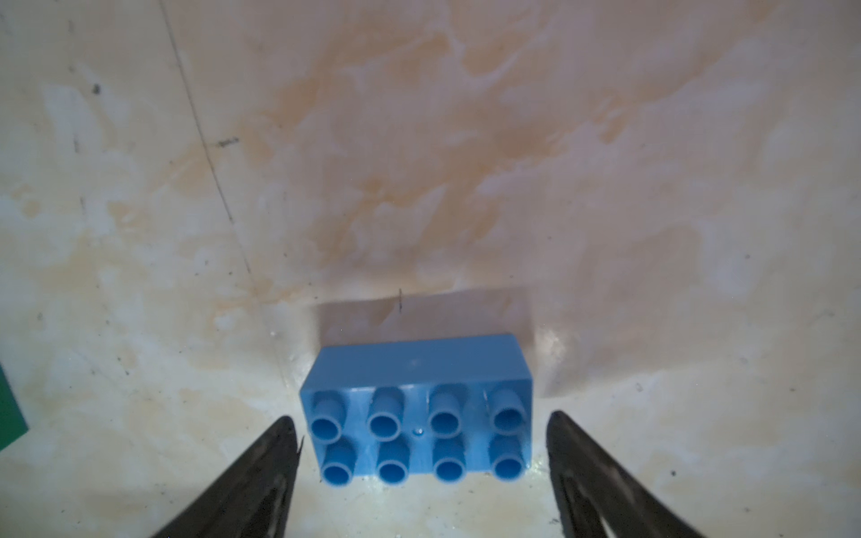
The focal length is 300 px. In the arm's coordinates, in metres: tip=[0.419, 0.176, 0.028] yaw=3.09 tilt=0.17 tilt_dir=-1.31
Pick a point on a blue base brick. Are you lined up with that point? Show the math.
Blue base brick: at (410, 408)
Going straight down, the gripper lands at: (422, 430)
Error right in the picture: about -0.003 m
Error up in the picture: about 0.016 m
Picture right, in the arm's axes = (cos(yaw), sin(yaw)) = (cos(3.09), sin(3.09)) = (-0.999, 0.052)
Picture up, in the arm's axes = (-sin(yaw), cos(yaw)) = (-0.052, -0.999)
Move = error right * picture right + error up * picture up = -0.003 * (-0.999, 0.052) + 0.016 * (-0.052, -0.999) = (0.002, -0.016) m
New position = tip + move = (0.419, 0.176) + (0.002, -0.016) = (0.421, 0.160) m
Length of the move = sqrt(0.002^2 + (-0.016)^2) = 0.016 m
Lined up (within 0.02 m)? 0.016 < 0.02, so yes
